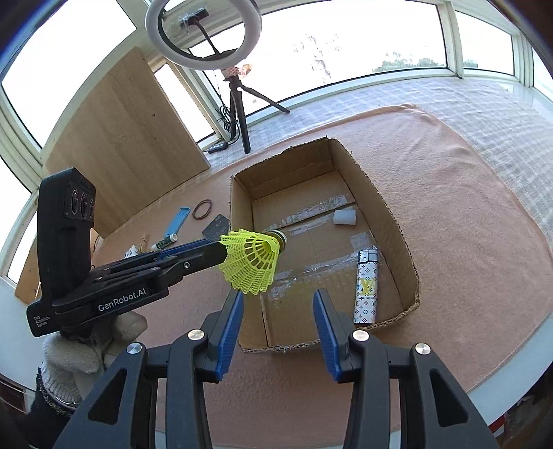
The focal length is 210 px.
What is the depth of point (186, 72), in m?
0.383
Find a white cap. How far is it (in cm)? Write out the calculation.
Pixel: (345, 218)
Edges: (332, 216), (356, 217)
Size in the image = √((356 − 332)² + (217 − 216)²) = 24 px
True size ≈ 3.1 cm
Distance = focal length × true size / size in the image = 210 × 3.1 / 24 = 27.1 cm
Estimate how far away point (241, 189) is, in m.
0.332
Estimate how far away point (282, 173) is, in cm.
33.1
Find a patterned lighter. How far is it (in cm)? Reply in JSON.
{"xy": [366, 288], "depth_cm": 20.5}
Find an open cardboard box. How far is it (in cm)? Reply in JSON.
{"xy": [384, 210], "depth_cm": 19.7}
